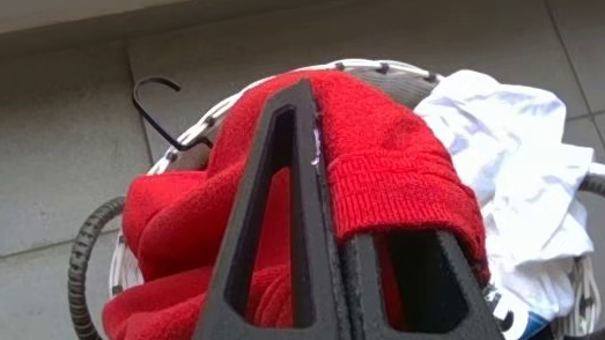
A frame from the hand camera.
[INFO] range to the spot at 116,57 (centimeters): 92.7
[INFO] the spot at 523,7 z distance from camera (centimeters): 106.0
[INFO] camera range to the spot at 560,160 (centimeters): 59.7
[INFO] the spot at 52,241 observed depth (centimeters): 85.9
